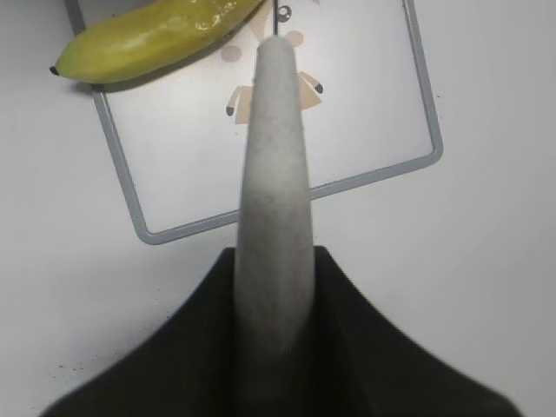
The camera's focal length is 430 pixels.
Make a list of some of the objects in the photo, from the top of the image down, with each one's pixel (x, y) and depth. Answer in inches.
- yellow banana: [159, 34], 9.7 in
- white cutting board: [182, 132], 11.1 in

